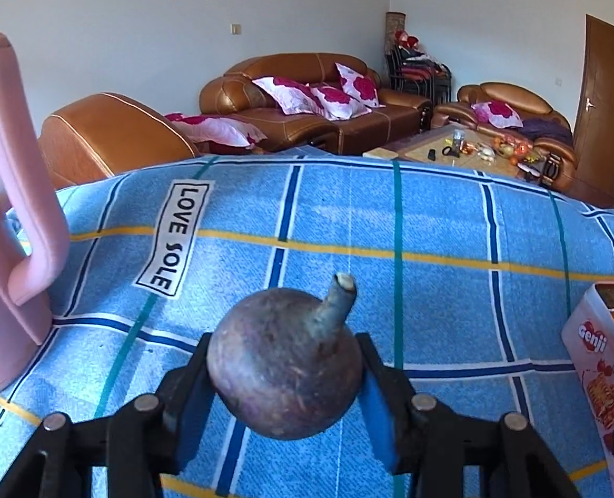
the spot at pixel [417, 329] z-depth - 18 cm
range the spot at pixel [493, 270] to the spot at pixel [457, 70] - 418 cm
the spot at pixel [468, 210] distance to camera - 23 cm
range the spot at pixel [417, 329] to the spot at pixel [276, 128] - 172 cm
the spot at pixel [348, 34]–the spot at pixel [364, 473] distance - 381 cm
closer to viewer the spot at pixel [348, 34] vs the spot at pixel [364, 473] - the spot at pixel [364, 473]
